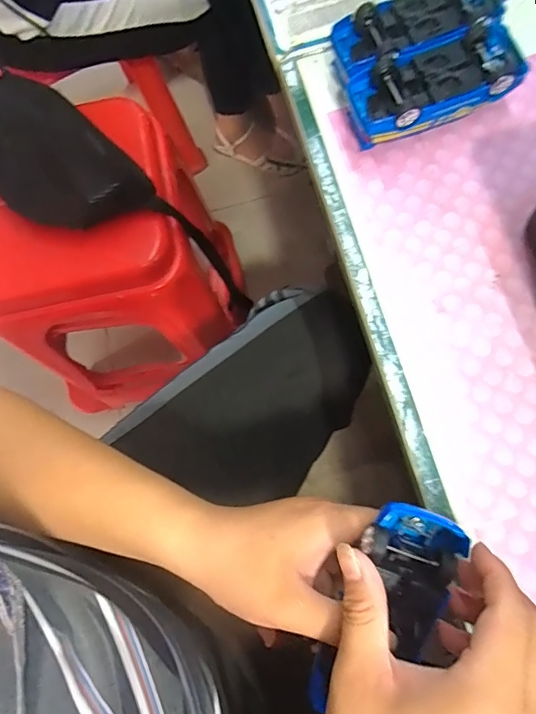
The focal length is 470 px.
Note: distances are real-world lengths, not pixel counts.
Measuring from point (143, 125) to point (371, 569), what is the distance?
2.261ft

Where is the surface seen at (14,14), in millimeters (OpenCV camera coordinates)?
(-387, -521, 742)

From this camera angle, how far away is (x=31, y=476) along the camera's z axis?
1.022 feet

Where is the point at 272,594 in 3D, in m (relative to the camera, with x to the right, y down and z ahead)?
(0.003, 0.128, 0.247)

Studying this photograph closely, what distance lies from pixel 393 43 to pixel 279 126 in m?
0.745

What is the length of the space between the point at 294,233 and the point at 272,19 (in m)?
0.734

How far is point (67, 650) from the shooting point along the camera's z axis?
0.896 feet

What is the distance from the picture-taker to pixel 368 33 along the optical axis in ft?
1.324

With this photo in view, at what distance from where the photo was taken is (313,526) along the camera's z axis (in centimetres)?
26.8

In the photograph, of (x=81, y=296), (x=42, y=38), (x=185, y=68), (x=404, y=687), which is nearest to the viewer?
(x=404, y=687)

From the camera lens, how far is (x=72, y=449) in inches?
12.76

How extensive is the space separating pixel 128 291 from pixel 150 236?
8.4cm

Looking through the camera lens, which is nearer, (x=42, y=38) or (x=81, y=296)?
(x=81, y=296)

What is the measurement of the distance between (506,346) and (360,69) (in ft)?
0.800

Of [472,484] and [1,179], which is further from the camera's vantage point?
[1,179]

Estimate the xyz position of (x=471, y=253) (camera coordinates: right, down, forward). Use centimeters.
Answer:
(15.8, -8.0, 36.4)

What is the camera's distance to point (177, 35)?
2.944 ft

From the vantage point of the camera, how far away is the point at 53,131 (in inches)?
23.89

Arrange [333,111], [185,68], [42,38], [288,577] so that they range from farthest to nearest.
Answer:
[185,68] → [42,38] → [333,111] → [288,577]

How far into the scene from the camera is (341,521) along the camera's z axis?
0.273 metres

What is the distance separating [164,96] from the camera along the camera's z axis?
4.063 ft

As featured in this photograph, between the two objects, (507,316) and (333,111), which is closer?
(507,316)

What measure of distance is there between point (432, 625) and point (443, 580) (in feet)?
0.096
